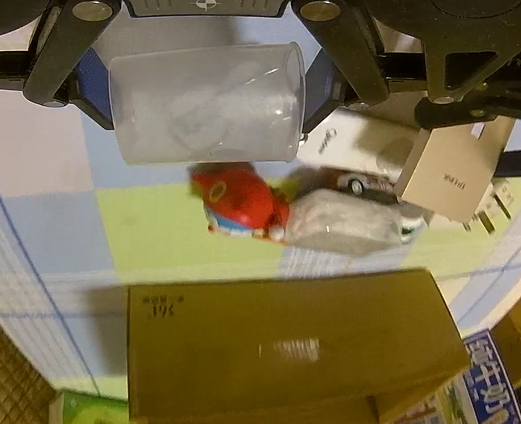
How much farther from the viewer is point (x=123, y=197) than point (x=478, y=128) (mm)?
Roughly 44 mm.
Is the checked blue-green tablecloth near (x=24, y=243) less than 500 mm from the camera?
Yes
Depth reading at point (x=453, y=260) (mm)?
The depth is 426 mm.
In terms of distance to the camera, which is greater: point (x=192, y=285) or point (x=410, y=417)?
Probably point (x=410, y=417).
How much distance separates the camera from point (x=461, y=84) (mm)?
Close to 81 mm.
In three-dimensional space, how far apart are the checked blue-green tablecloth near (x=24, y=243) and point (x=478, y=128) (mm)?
That's roughly 341 mm.
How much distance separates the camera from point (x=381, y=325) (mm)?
About 352 mm.
